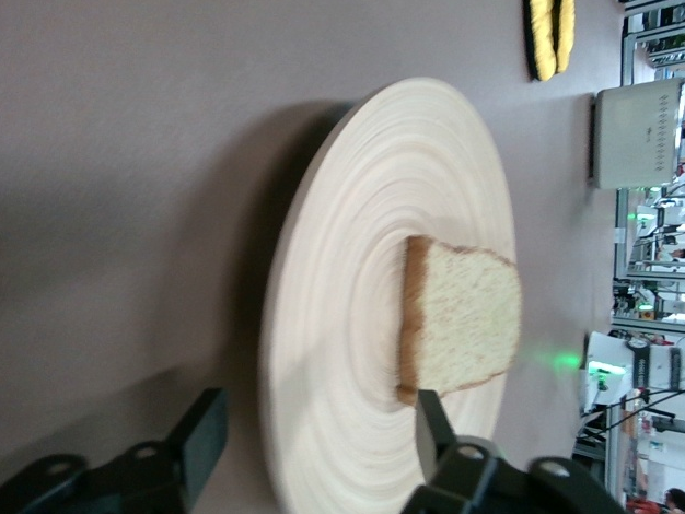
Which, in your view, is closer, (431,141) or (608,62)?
(431,141)

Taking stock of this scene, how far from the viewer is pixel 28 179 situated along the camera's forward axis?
133 millimetres

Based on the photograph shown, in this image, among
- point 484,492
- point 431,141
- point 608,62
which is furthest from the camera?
point 608,62

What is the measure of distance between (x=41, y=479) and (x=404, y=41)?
0.325 metres

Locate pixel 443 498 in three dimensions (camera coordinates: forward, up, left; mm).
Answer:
(86, -50, -21)

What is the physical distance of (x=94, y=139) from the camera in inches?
5.81

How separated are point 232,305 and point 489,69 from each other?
40.4 centimetres

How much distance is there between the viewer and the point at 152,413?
0.168 meters

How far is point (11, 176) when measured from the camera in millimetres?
130

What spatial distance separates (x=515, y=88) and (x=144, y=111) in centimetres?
50.4

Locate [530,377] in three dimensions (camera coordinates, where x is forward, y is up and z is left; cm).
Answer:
(65.9, -19.1, -29.6)

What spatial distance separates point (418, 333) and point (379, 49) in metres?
0.195

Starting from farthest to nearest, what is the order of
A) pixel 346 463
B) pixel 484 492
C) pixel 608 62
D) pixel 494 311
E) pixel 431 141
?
1. pixel 608 62
2. pixel 494 311
3. pixel 431 141
4. pixel 346 463
5. pixel 484 492

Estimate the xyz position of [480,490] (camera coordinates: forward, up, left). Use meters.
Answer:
(0.095, -0.053, -0.032)

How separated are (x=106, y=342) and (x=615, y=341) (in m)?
1.316

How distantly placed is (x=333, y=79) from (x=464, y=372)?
0.229 meters

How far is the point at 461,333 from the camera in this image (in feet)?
1.045

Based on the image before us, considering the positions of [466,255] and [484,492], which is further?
[466,255]

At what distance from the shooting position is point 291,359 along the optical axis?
18.5 centimetres

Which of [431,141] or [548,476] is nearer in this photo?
[548,476]

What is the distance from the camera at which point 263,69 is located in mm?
207

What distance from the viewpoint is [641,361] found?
108.2 centimetres

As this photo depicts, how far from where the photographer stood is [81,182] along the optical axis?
0.145 meters
